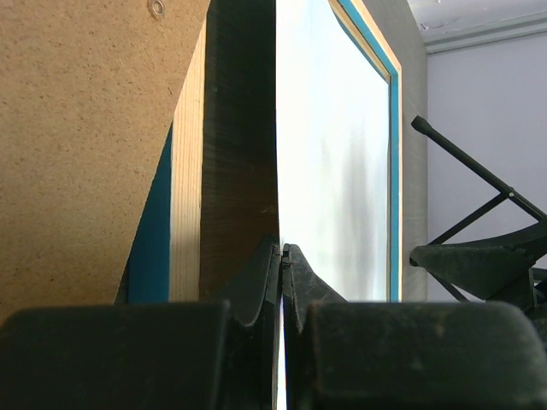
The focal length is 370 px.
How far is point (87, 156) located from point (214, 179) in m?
0.090

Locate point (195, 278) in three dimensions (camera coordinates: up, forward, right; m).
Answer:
(-0.026, 0.131, -0.027)

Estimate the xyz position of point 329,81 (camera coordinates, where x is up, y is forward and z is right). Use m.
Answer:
(0.088, 0.262, 0.040)

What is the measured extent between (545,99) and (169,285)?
75.6 cm

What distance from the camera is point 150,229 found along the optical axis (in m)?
0.125

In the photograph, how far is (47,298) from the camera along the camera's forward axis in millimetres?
74

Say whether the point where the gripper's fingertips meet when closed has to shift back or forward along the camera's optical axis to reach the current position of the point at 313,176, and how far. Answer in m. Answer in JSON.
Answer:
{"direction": "forward", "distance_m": 0.090}

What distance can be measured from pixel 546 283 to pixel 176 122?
0.976 feet

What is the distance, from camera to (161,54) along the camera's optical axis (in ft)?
0.294

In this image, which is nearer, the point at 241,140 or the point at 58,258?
the point at 58,258

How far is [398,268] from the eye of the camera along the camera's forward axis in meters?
0.398

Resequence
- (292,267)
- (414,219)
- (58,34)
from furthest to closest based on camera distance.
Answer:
(414,219)
(292,267)
(58,34)

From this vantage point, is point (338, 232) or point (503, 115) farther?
point (503, 115)

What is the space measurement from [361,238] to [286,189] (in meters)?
0.136

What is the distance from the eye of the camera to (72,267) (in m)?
0.077

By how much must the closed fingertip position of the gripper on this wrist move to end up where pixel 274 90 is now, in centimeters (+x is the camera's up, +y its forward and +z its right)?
(8.4, 6.1, -0.3)

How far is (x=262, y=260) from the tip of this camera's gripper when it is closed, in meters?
0.030

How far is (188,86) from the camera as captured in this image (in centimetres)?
12.9

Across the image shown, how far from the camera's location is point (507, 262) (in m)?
0.283

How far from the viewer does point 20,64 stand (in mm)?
67

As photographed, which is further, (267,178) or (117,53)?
(267,178)

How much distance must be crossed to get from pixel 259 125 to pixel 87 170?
0.129m

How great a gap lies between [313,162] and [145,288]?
0.472 feet

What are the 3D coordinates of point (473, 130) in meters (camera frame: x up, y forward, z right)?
(0.143, 0.682, 0.382)

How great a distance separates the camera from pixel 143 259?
0.126 meters

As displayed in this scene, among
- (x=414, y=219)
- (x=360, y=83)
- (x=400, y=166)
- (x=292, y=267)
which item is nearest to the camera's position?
(x=292, y=267)

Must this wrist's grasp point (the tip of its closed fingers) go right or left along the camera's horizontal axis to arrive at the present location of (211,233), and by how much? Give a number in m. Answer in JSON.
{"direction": "left", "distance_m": 0.031}
